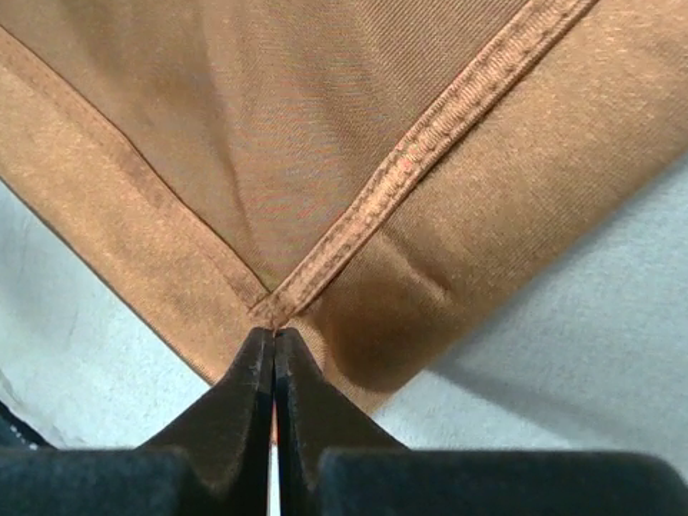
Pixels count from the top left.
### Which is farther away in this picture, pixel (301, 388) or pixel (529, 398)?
pixel (529, 398)

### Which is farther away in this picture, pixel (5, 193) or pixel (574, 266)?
pixel (5, 193)

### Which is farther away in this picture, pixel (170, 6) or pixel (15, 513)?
pixel (170, 6)

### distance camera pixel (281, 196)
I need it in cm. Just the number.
14.4

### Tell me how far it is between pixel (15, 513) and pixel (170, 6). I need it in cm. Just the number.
13.2

